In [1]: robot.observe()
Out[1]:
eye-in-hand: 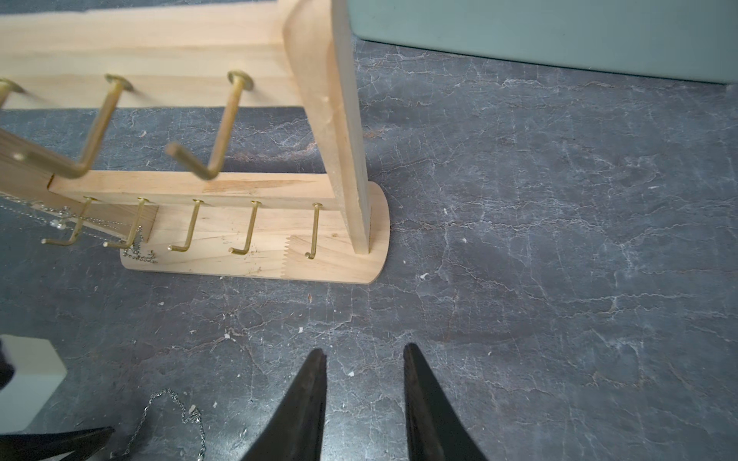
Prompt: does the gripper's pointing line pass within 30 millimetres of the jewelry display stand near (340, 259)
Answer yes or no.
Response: No.

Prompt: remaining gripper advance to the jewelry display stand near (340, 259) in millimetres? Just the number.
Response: 130

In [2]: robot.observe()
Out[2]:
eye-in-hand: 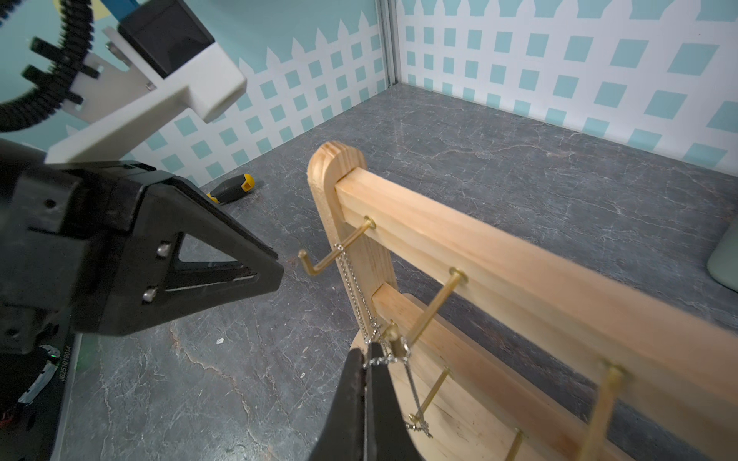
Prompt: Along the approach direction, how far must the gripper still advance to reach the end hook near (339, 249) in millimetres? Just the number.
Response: 24

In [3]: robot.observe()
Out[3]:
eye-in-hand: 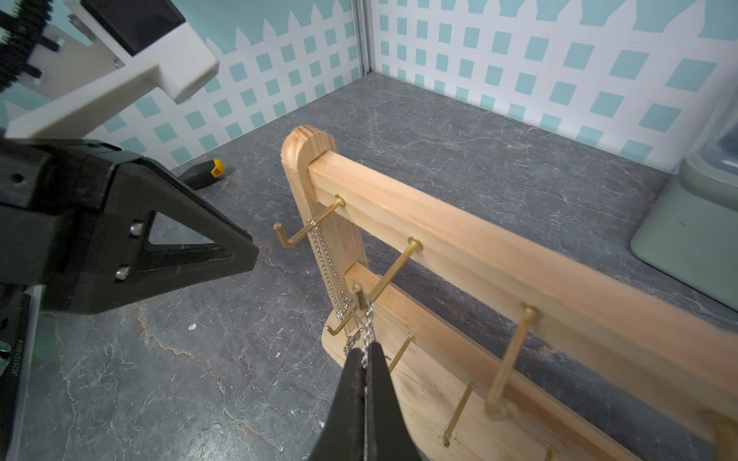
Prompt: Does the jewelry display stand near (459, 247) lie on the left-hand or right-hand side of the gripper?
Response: right

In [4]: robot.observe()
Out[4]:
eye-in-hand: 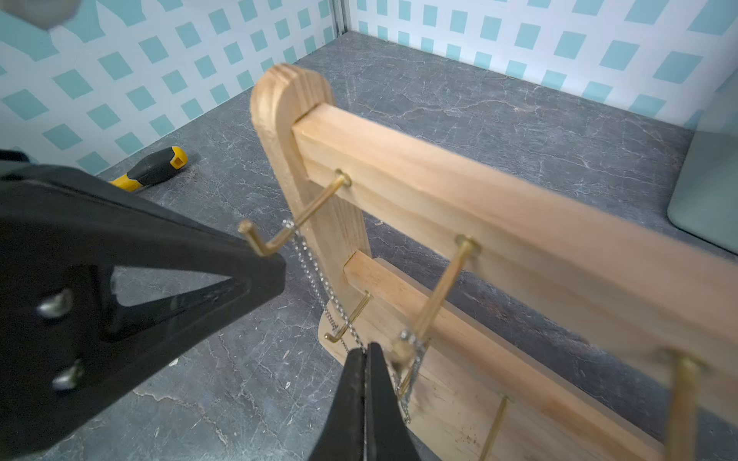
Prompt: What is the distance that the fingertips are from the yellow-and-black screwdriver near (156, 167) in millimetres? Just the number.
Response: 390

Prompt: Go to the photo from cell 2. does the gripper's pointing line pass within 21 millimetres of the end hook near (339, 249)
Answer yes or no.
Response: No.

